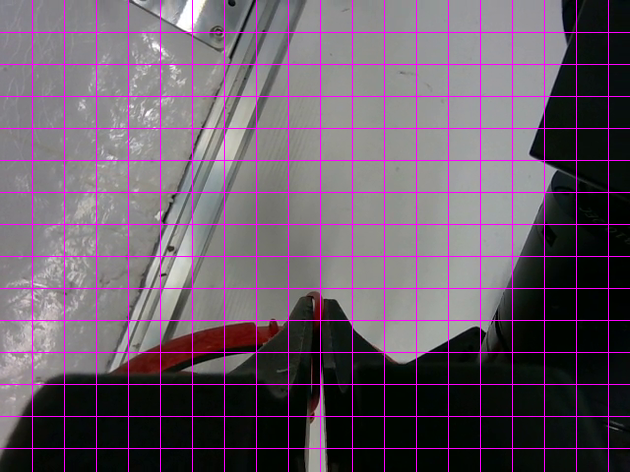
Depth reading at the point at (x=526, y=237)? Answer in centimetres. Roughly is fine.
47 cm.
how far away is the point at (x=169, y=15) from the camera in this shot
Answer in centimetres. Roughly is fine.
29 cm from the camera.
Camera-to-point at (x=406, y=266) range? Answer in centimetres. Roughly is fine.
41 cm or so.
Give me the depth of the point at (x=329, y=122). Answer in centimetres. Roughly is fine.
Close to 36 cm.
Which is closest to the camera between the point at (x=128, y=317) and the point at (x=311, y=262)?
The point at (x=128, y=317) is nearer.
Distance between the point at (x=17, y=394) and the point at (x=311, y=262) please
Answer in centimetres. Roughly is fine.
Estimated: 25 cm.
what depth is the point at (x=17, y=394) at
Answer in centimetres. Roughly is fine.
Its depth is about 28 cm.
